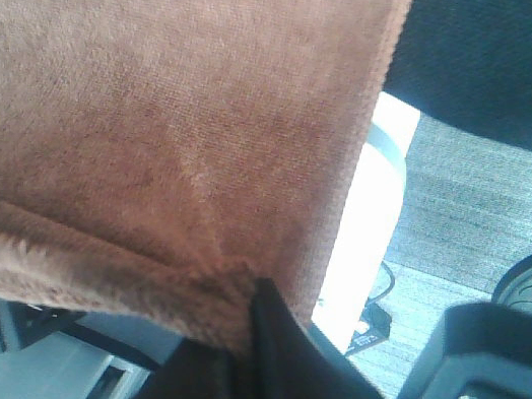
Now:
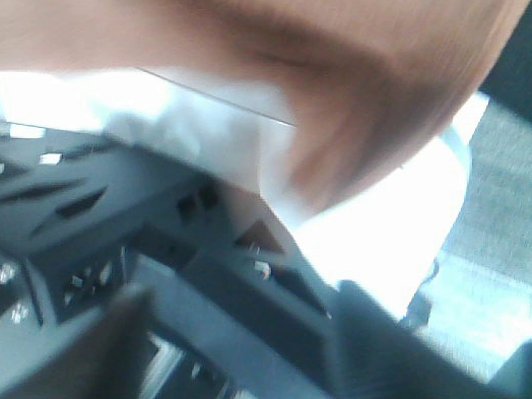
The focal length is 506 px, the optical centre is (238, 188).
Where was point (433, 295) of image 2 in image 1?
[391, 309]
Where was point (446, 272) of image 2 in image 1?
[401, 285]
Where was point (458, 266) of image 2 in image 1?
[412, 278]
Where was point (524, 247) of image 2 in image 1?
[470, 254]
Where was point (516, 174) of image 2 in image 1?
[456, 185]
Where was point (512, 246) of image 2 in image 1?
[459, 254]
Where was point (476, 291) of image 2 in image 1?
[431, 301]
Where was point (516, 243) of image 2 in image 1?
[463, 251]
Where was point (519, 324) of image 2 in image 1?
hidden
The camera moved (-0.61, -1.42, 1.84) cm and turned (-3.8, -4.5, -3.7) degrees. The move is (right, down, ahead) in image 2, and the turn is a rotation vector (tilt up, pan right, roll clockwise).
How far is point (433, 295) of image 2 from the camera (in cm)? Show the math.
Match in image 1: (391, 309)
Lens distortion: small
With the camera's turn undone = (391, 309) rotated by (3.8, 4.5, 3.7) degrees = (426, 288)
Parallax in x = 426 − 433 = -7 px, too small to triangulate
Depth ≈ 118.0 cm
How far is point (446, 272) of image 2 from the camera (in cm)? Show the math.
Match in image 1: (401, 285)
Lens distortion: small
With the camera's turn undone = (401, 285) rotated by (3.8, 4.5, 3.7) degrees = (438, 265)
Parallax in x = 438 − 446 = -8 px, too small to triangulate
Depth ≈ 112.9 cm
